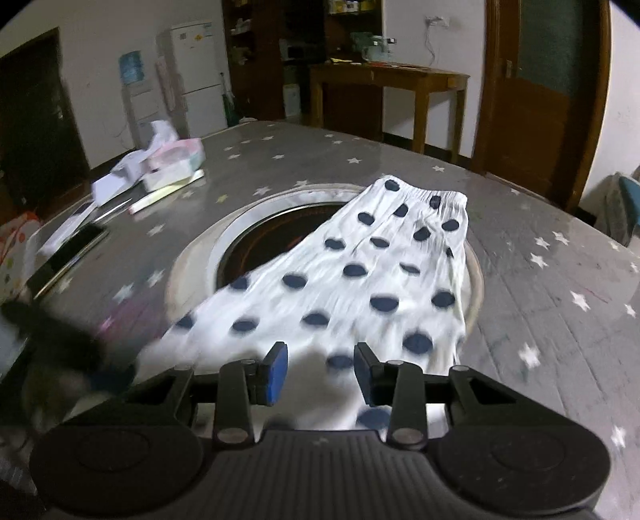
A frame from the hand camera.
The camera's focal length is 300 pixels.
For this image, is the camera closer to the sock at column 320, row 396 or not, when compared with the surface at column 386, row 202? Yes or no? No sock visible
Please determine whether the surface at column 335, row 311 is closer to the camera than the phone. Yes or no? Yes
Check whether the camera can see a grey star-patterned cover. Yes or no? Yes
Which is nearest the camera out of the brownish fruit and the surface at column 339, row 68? Not found
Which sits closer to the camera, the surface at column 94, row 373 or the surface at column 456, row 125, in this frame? The surface at column 94, row 373
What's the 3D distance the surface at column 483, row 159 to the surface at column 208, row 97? ~279.6 cm
